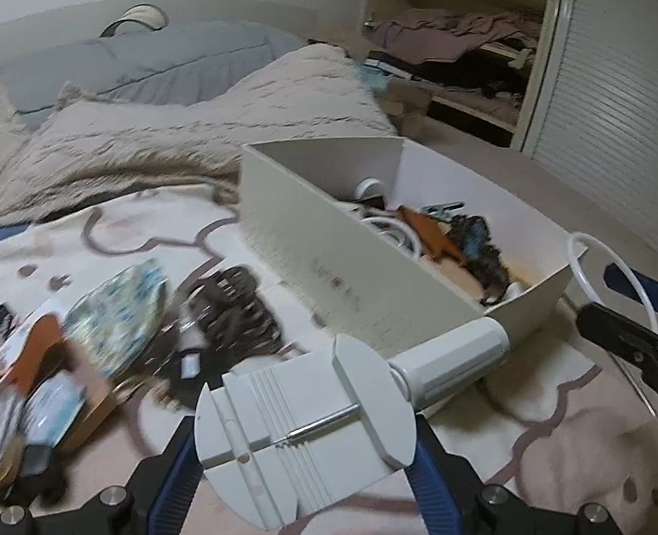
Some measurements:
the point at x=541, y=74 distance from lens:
912 millimetres
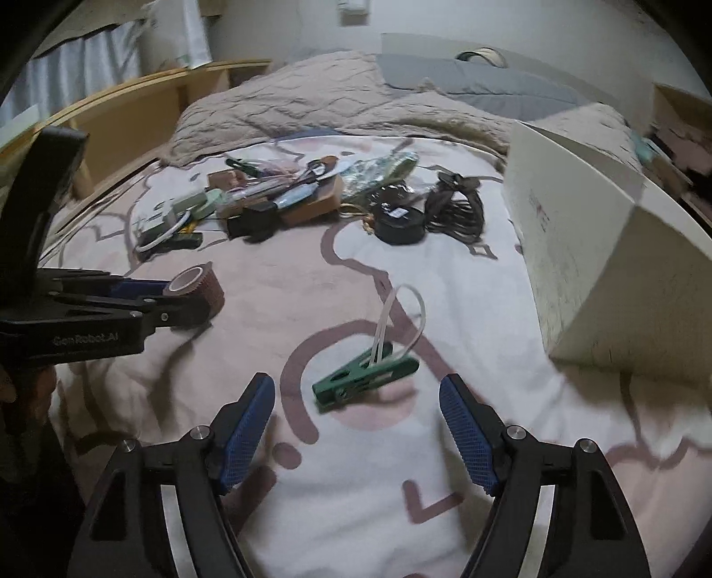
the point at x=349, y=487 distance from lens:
101 millimetres
